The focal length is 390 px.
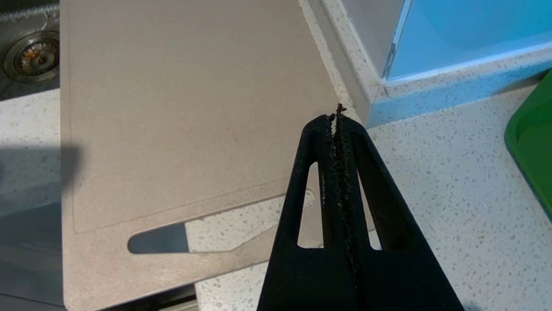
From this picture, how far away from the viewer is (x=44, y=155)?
13.79 inches

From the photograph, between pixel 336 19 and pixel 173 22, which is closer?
pixel 336 19

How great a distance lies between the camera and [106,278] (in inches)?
11.73

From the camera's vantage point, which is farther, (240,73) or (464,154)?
(240,73)

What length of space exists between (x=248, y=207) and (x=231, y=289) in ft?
0.21

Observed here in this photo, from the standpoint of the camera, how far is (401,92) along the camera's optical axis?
0.32 meters

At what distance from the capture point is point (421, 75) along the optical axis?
0.32m

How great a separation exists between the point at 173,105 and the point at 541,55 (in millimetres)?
334

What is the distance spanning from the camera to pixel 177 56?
0.39 meters

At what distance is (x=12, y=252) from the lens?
45.1cm

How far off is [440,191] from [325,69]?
15.5cm

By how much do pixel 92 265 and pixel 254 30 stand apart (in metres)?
0.26

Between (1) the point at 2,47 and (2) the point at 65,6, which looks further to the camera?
(1) the point at 2,47

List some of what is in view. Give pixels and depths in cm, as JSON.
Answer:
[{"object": "cutting board", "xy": [178, 86], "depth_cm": 37.3}]

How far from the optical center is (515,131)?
0.34 metres

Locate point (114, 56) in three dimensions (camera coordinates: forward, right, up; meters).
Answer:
(0.393, -0.161, 0.099)

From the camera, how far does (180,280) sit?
0.970 feet

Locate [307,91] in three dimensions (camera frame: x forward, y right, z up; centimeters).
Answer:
(36.6, 2.9, 6.1)
